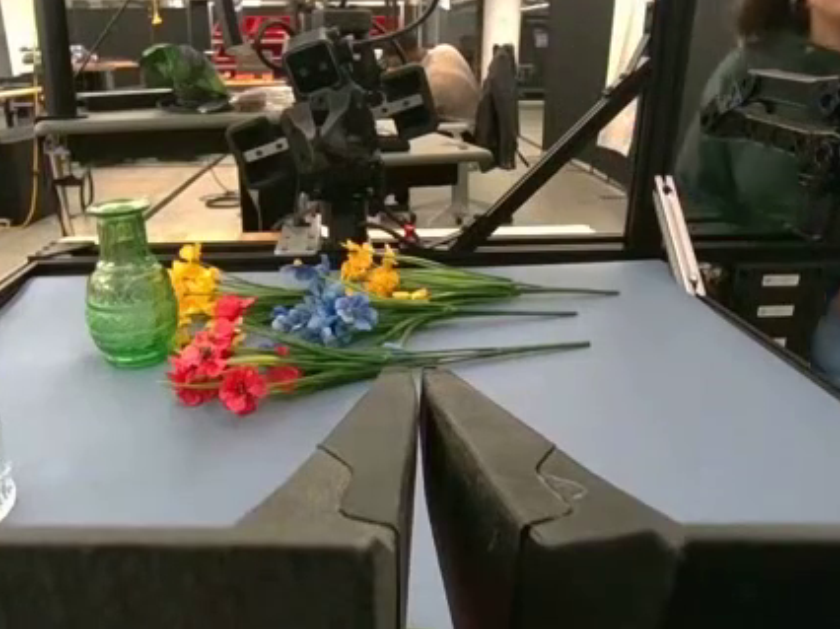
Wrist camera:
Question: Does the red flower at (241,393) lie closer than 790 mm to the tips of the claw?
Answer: Yes

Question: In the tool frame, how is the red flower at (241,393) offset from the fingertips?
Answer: Left: 95 mm / down: 176 mm / forward: 307 mm

